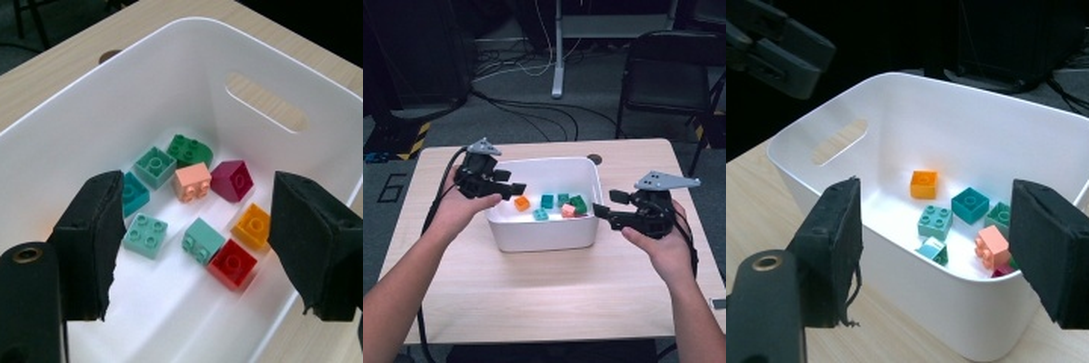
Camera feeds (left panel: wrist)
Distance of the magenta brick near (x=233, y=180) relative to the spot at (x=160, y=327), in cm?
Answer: Best guess: 15.1 cm.
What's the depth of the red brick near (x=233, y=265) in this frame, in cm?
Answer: Roughly 29.5 cm from the viewpoint.
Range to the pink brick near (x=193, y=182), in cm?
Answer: That's 31.6 cm.
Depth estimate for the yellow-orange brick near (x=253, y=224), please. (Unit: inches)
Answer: 12.3 in.
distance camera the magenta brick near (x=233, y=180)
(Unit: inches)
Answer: It's roughly 12.9 in from the lens.
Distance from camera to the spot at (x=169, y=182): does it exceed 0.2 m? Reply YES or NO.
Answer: YES.
